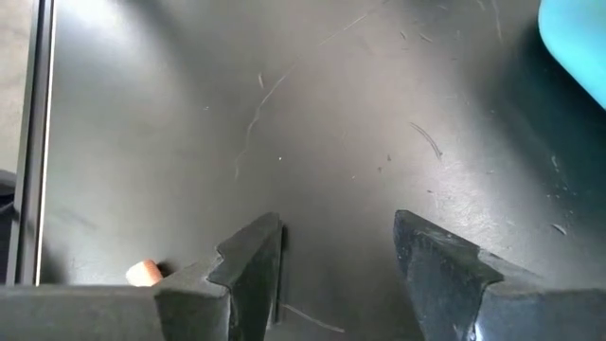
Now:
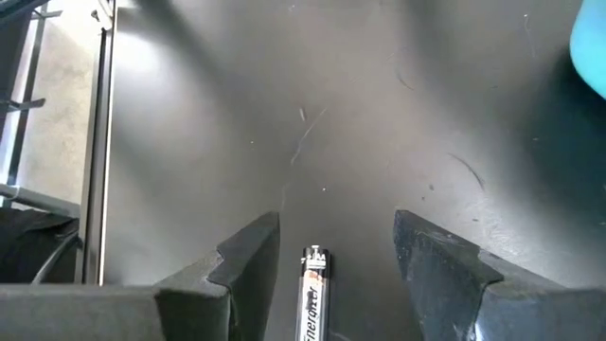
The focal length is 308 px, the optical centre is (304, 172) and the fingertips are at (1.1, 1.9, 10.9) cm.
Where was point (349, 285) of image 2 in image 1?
[303, 258]
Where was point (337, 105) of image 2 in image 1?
[298, 71]
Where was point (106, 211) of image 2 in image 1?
[46, 180]
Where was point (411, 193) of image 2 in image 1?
[368, 164]
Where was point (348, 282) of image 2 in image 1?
[301, 254]
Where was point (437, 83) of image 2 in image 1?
[403, 51]
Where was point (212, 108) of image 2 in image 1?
[169, 70]
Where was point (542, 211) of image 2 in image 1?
[496, 183]
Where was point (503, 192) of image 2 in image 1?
[459, 164]
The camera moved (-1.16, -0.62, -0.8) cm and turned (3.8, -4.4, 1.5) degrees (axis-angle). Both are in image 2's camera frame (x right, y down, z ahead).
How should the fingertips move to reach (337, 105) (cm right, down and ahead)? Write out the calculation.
Same point in image 1: (298, 71)
Lens distortion: small
Without the rotation = (298, 71) rotated by (-3.8, 4.4, -1.5) degrees = (319, 93)
Shift in x = 319 - 337 = -18 px
Pixels from centre = 319 - 304 = 15 px
Depth = (focal length * move right - pixels from centre * move ahead) / shift = (308 * (-1.16) - 15 * (-0.8)) / (-18) = (-357.28 - (-12)) / (-18) = -345.28 / (-18) = 19.2 cm
Right of the camera = (x - centre x) * depth / focal length = (337 - 304) * 19.2 / 308 = 2.1 cm
Down from the camera = (y - centre y) * depth / focal length = (105 - 172) * 19.2 / 308 = -4.2 cm
Offset = (right, down, depth) - fingertips = (2.1, -4.2, 19.2) - (1.1, 1.9, 10.9) = (1.0, -6.1, 8.3) cm
Would the fingertips close on that exact spot? no
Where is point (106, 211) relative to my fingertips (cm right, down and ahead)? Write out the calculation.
Same point in image 1: (46, 180)
Lens distortion: small
Without the rotation = (46, 180) rotated by (-3.8, 4.4, -1.5) degrees = (83, 206)
Shift in x = 83 - 106 = -23 px
Pixels from centre = 83 - 304 = -221 px
Depth = (focal length * move right - pixels from centre * move ahead) / shift = (308 * (-1.16) - (-221) * (-0.8)) / (-23) = (-357.28 - 176.8) / (-23) = -534.08 / (-23) = 23.2 cm
Right of the camera ≈ -15.1 cm
Down from the camera ≈ 3.0 cm
Offset = (right, down, depth) - fingertips = (-15.1, 3.0, 23.2) - (1.1, 1.9, 10.9) = (-16.2, 1.1, 12.3) cm
Would the fingertips close on that exact spot? no
